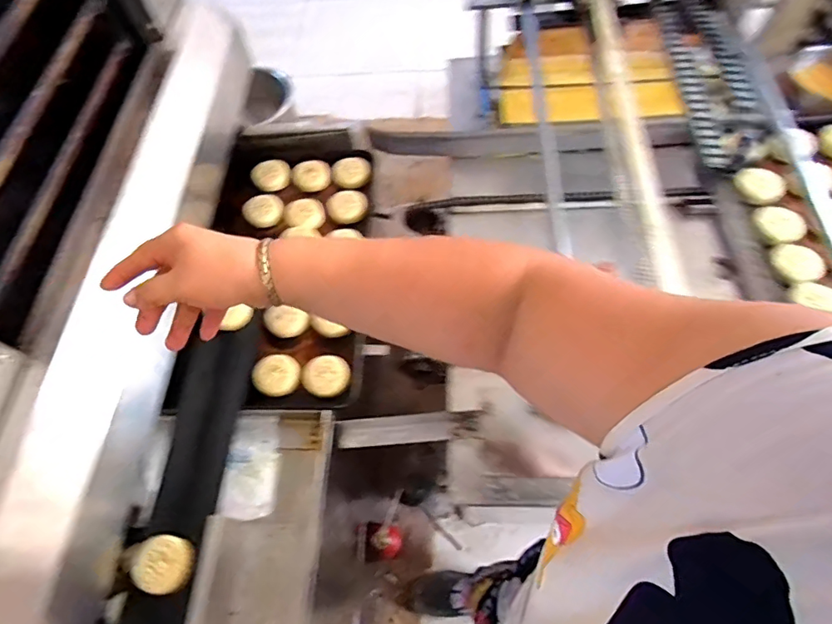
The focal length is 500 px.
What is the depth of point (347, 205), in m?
1.024
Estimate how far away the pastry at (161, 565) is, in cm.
68.7
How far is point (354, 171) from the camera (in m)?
1.077
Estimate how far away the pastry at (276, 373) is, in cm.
87.7
